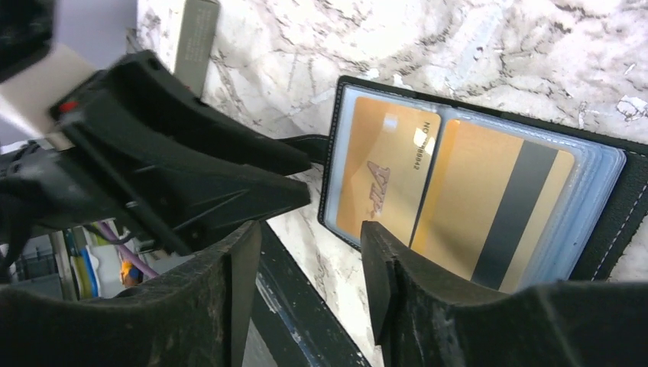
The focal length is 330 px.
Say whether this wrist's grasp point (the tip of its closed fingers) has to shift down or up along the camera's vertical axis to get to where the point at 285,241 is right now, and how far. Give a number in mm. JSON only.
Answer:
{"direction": "down", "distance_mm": 32}

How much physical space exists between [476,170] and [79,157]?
186 mm

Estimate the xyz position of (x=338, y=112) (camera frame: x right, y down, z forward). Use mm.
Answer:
(8, -45, 204)

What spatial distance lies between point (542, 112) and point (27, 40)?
0.225 meters

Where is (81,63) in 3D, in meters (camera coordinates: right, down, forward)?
(-0.132, -0.066, 0.177)

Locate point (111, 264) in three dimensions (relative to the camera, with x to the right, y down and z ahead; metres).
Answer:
(-1.272, 0.467, 1.937)

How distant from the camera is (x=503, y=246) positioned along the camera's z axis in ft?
0.467

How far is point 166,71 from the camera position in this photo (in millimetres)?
195

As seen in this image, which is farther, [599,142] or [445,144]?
[445,144]

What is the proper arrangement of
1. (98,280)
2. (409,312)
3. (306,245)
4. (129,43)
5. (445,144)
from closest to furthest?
(409,312)
(445,144)
(306,245)
(129,43)
(98,280)

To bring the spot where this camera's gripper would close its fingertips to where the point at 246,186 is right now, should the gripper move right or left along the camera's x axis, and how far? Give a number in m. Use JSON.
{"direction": "left", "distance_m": 0.039}

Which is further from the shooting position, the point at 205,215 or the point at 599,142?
the point at 205,215

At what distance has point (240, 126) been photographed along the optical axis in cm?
20.8

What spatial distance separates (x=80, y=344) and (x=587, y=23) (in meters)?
0.170

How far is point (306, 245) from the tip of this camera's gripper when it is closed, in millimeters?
129

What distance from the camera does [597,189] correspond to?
0.116 m

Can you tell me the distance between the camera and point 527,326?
35mm

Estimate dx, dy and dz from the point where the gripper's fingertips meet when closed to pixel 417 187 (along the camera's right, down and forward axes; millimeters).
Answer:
(54, -17, 23)

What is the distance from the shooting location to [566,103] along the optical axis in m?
0.129

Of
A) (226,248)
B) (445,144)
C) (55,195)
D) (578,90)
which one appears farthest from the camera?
(55,195)

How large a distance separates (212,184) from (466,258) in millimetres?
138

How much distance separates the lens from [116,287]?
75.30 inches

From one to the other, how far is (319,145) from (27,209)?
17.7cm

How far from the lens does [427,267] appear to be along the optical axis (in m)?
0.090

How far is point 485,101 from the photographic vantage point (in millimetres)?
151

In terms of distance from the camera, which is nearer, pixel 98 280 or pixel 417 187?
pixel 417 187

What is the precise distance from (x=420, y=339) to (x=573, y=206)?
97 mm
